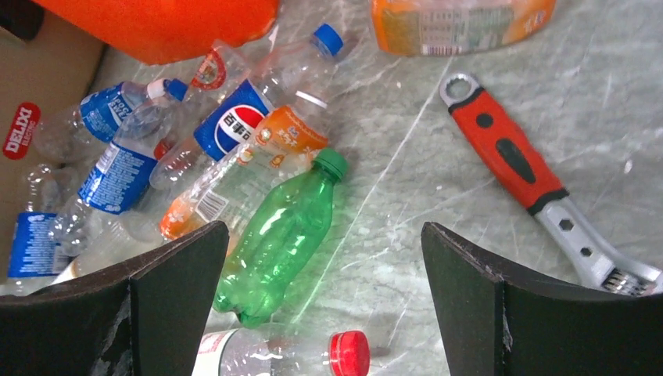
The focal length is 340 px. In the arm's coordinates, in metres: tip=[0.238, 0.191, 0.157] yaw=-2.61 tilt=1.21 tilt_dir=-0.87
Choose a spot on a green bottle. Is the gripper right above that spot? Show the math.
Green bottle: pixel (288, 225)
Spot straight below the gripper: (406, 258)
Offset right in the picture ≈ -0.079 m
Offset up in the picture ≈ 0.024 m
Picture right, in the arm's axes = (cos(yaw), sin(yaw)) = (cos(-2.61), sin(-2.61)) = (-0.862, -0.507)
Picture up, in the arm's axes = (-sin(yaw), cos(yaw)) = (0.507, -0.862)
Move = offset right × picture right + offset up × picture up = -0.079 × (-0.862, -0.507) + 0.024 × (0.507, -0.862) = (0.080, 0.019) m
Goal = tip + move = (0.238, 0.191) + (0.080, 0.019) = (0.318, 0.210) m
Distance to move = √(0.080² + 0.019²) = 0.082 m
Lined up (within 0.02 m)? 0.082 ≥ 0.02, so no
